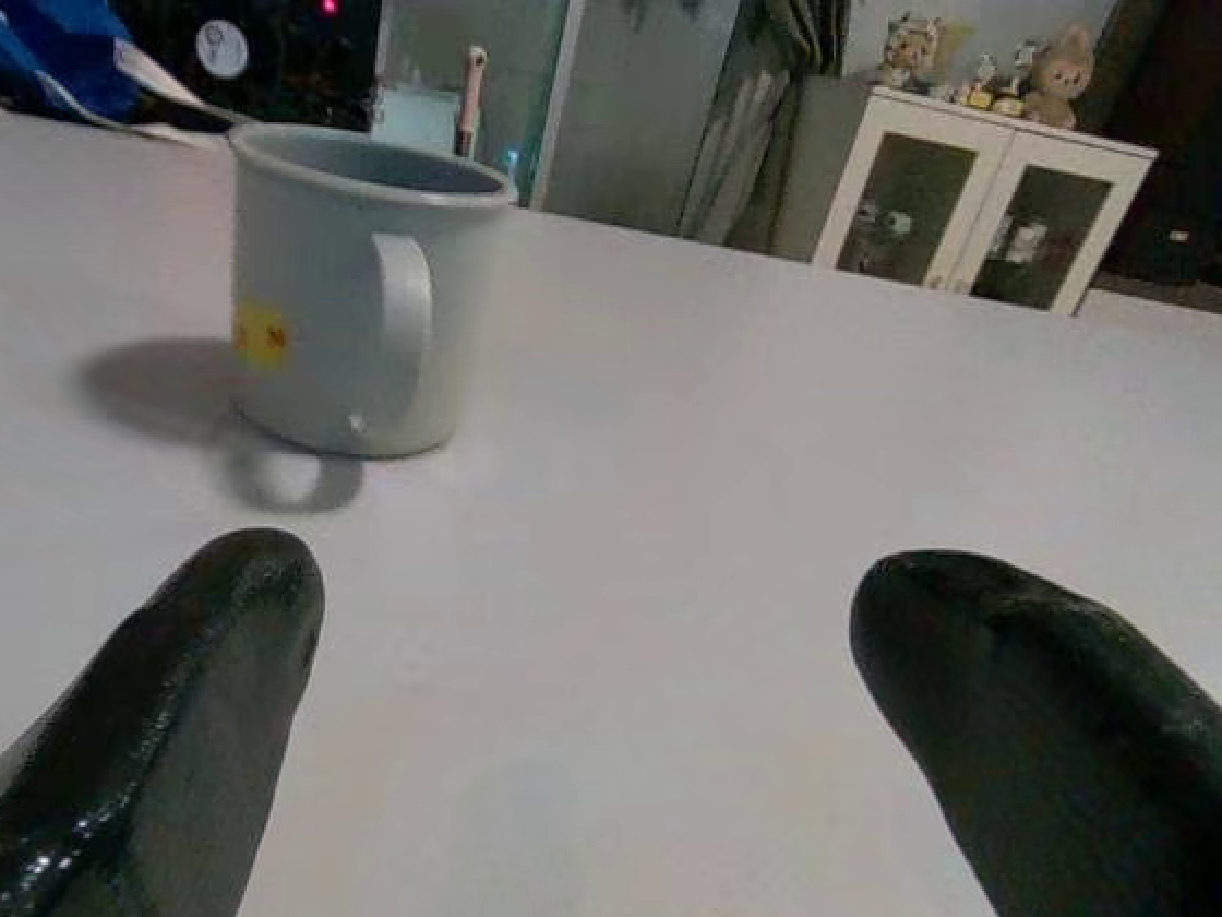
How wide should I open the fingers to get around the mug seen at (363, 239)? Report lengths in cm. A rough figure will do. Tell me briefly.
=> The width across the mug seen at (363, 239) works out to 7 centimetres.
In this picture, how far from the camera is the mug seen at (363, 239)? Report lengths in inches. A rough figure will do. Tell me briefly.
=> From where the picture was taken, the mug seen at (363, 239) is about 9 inches away.
